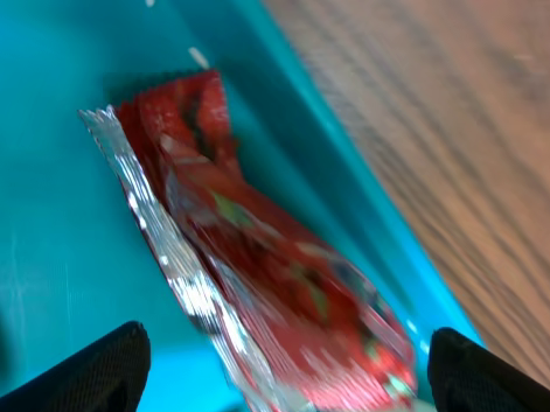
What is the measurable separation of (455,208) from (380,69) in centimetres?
6.4

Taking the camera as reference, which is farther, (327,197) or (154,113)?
(327,197)

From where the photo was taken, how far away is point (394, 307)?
5.95 inches

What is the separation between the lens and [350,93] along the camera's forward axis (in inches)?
4.69

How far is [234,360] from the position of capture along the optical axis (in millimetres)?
110

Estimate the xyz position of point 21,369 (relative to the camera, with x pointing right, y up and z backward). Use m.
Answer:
(-0.081, -0.052, -0.123)

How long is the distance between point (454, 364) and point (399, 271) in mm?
60

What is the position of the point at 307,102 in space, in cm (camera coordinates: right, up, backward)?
(0.9, 2.9, -10.4)

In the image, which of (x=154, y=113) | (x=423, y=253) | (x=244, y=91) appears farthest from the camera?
(x=423, y=253)

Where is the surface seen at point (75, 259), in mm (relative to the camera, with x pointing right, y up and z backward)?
(-59, -16, -115)

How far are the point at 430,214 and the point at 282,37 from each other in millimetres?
87

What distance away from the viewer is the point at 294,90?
10.3 centimetres

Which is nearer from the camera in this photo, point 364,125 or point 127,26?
point 127,26

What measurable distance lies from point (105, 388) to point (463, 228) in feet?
0.443

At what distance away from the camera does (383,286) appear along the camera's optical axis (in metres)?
0.146

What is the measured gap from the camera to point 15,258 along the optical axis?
0.364 ft

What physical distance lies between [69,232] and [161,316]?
0.040 metres

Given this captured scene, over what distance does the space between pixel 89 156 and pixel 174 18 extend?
44mm

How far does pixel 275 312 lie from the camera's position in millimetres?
93

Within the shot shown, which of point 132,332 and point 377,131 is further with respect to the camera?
point 377,131

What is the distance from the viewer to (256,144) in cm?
11.5

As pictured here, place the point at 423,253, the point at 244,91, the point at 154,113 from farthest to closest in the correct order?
the point at 423,253 → the point at 244,91 → the point at 154,113

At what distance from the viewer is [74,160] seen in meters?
0.105
